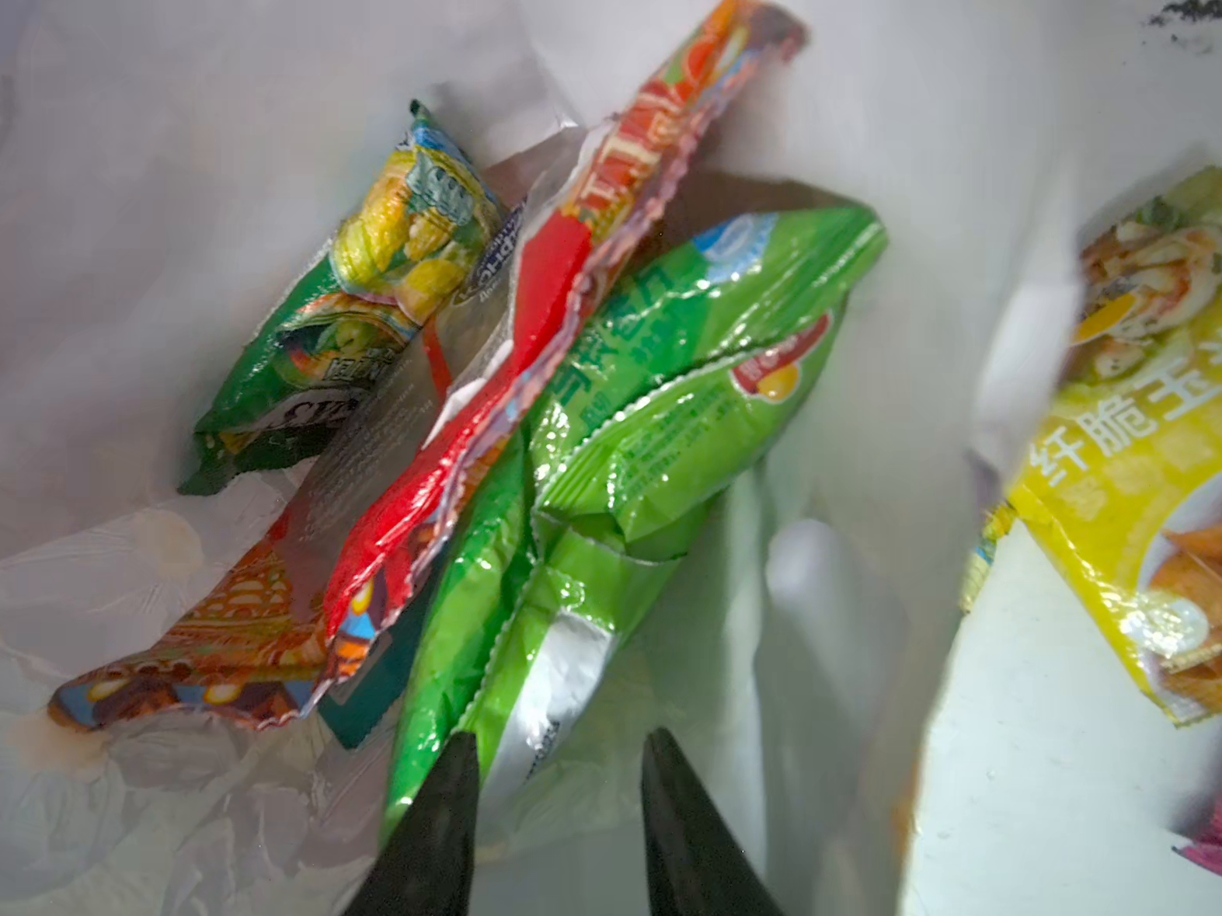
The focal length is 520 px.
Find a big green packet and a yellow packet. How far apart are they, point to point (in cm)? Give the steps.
Big green packet: pixel (690, 370), depth ≈ 10.9 cm
Yellow packet: pixel (1161, 493), depth ≈ 17.9 cm
Difference across the image ≈ 18.1 cm
Depth difference = 17.9 - 10.9 = 7.0 cm
Straight-line distance = √(difference across the image² + depth difference²) = √(18.1² + 7.0²) = 19.4 cm
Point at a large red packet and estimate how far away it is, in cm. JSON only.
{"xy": [612, 205], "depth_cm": 9.5}
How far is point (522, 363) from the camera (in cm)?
10.1
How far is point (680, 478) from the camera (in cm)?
11.2
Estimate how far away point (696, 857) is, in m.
0.066
